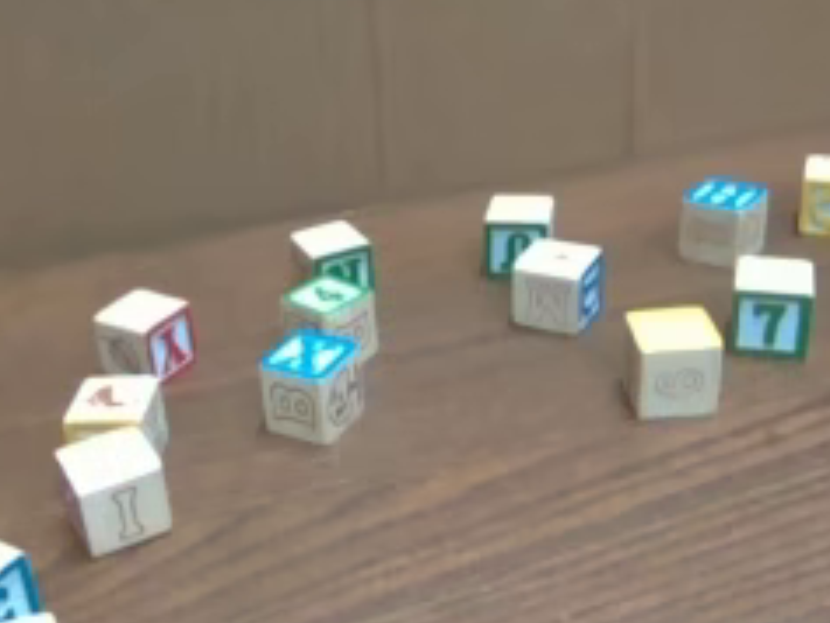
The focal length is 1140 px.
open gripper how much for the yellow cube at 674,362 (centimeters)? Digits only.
3.6
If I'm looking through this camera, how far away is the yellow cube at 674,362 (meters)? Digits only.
0.420
